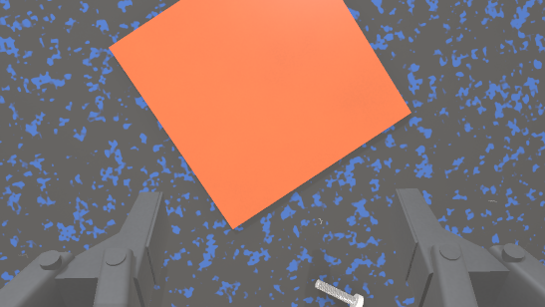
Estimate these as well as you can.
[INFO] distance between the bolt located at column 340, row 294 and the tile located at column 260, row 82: 10.1 centimetres
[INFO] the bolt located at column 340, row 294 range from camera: 20.3 centimetres
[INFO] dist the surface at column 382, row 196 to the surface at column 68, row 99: 14.5 centimetres
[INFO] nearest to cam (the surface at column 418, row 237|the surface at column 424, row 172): the surface at column 418, row 237
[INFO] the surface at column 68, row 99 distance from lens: 19.2 centimetres
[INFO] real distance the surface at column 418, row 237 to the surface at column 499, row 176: 11.6 centimetres
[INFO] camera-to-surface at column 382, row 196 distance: 20.4 centimetres
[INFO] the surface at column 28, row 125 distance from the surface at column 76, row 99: 2.4 centimetres
